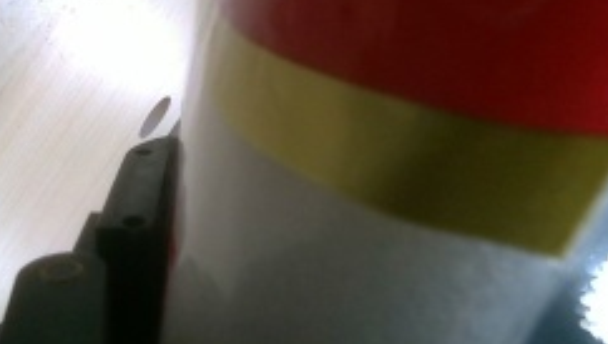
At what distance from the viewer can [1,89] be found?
0.259 m

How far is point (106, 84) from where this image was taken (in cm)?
37.2

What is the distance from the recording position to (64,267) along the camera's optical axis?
0.227ft

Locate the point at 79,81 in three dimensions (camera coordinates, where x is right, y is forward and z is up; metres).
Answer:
(-0.145, 0.332, 0.058)

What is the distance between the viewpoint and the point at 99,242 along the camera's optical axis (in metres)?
0.077

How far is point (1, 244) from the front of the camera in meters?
0.392

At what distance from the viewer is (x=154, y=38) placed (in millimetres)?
398

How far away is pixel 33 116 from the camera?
1.009 ft

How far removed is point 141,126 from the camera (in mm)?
516

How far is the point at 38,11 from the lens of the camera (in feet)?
0.807
